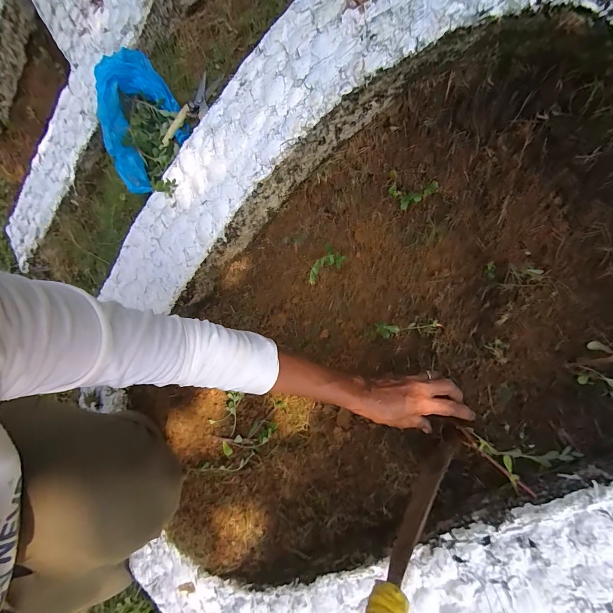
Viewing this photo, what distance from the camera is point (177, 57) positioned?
60.4 cm

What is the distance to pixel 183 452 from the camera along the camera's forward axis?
2.085 feet

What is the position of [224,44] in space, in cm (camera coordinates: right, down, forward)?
(-15.7, -50.0, 58.3)

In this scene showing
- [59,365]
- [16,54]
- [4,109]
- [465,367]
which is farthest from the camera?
[4,109]

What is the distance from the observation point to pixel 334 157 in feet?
1.610

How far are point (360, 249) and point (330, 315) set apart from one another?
13.3 cm

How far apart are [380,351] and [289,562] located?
14.49 inches

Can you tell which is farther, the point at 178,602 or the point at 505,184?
the point at 178,602

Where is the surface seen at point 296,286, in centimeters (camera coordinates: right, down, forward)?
(-2.0, -4.0, 60.8)

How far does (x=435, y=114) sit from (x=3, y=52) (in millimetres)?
1284

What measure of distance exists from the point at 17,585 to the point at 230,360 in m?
0.489

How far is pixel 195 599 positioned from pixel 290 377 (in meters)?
0.478

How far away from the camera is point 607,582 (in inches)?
11.94

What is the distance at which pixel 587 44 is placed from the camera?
0.996 feet

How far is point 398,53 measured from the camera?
341 mm

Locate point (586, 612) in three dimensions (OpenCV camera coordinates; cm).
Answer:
(25.2, 27.5, 31.1)

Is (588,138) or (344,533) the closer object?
(588,138)

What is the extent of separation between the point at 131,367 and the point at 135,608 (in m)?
1.062

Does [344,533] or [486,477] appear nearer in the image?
[486,477]

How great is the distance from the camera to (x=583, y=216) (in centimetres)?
39.7

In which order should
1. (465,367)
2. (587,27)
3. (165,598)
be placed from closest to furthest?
(587,27), (465,367), (165,598)

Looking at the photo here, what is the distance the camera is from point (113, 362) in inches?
9.82

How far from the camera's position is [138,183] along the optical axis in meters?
0.585
